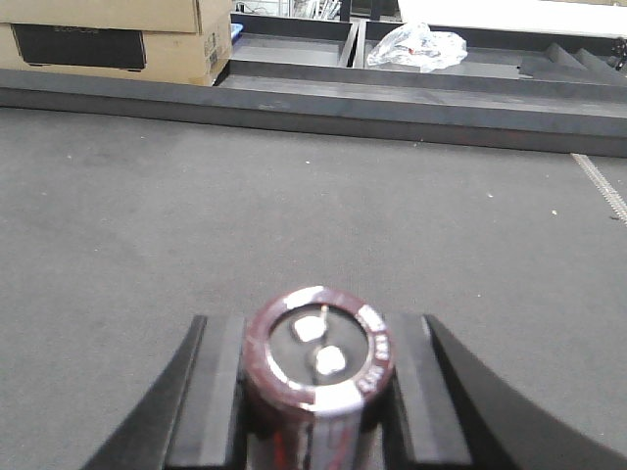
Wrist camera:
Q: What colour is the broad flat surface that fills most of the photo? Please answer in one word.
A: Grey
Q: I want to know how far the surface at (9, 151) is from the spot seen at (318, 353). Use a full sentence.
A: A string stretched from the surface at (9, 151) to the spot seen at (318, 353) would measure 94cm.
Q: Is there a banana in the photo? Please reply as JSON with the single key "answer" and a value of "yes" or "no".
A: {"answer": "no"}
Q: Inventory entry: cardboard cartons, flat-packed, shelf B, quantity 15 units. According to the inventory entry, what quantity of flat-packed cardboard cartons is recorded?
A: 15 units
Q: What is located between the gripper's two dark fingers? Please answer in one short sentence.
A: A shiny, rounded object with a dark top and a reddish side is between the gripper's fingers.
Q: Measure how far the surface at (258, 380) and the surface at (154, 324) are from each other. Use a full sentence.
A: Taking depth into account, the surface at (258, 380) and the surface at (154, 324) are 50cm apart.
